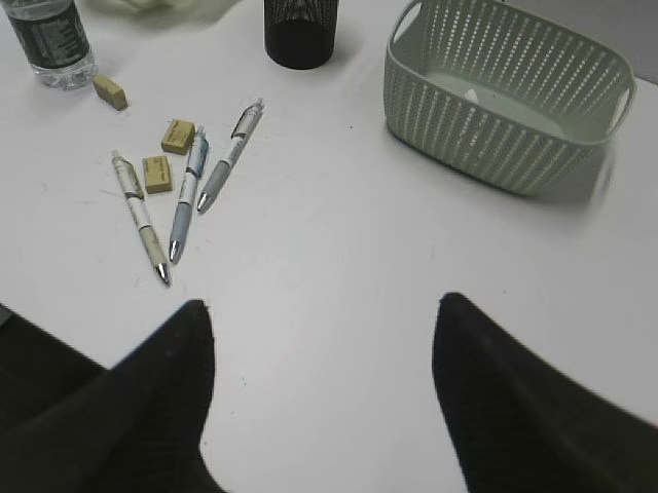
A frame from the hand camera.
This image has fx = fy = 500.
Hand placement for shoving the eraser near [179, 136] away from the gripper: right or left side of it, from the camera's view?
Right.
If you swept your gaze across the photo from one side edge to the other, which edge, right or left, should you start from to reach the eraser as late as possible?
Right.
